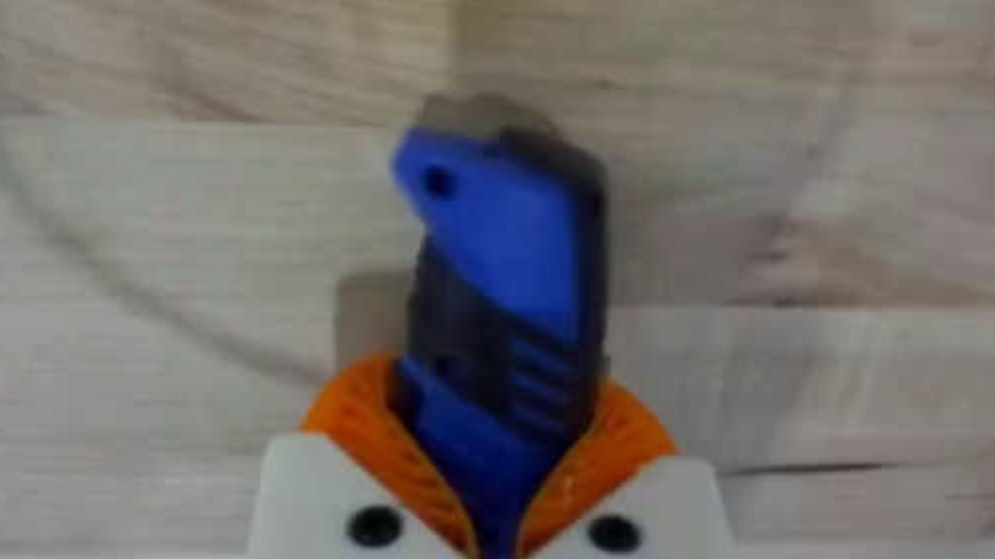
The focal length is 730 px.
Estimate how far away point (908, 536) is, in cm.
25.0
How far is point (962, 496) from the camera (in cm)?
24.2
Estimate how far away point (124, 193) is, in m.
0.170
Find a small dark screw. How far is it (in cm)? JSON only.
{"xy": [377, 522], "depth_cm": 15.0}
